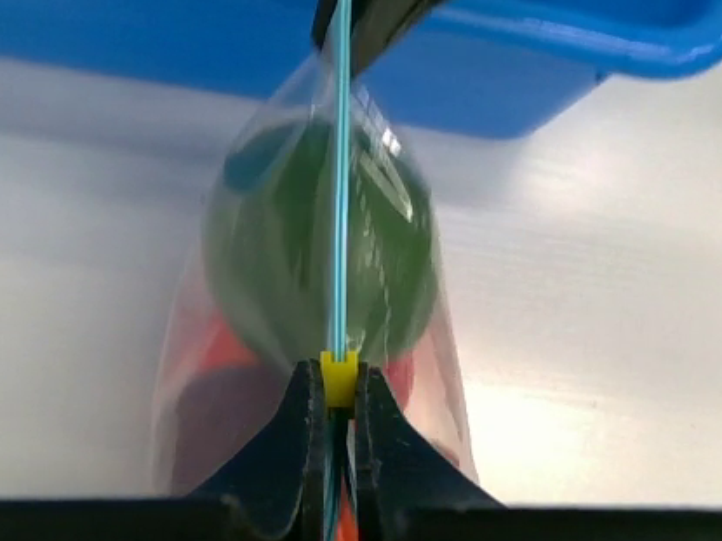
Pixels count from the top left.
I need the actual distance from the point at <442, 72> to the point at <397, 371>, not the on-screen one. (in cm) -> Measured in 3D, the distance from the point at <442, 72> to the point at <397, 371> is 14.9 cm.
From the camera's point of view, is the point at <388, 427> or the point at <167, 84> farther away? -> From the camera's viewpoint, the farther of the point at <167, 84> and the point at <388, 427> is the point at <167, 84>.
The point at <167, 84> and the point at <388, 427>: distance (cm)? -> Going straight from the point at <167, 84> to the point at <388, 427> covers 26.8 cm.
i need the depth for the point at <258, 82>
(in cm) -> The camera is separated from the point at <258, 82> by 31.1 cm.
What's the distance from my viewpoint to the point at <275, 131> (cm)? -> Relative to the camera, the point at <275, 131> sits at a depth of 19.2 cm.
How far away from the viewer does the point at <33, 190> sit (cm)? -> The depth of the point at <33, 190> is 30.7 cm.
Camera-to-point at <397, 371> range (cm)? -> From where the picture was taken, the point at <397, 371> is about 17.3 cm away.
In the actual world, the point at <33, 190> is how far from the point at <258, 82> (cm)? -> The actual distance between the point at <33, 190> and the point at <258, 82> is close to 11.3 cm.
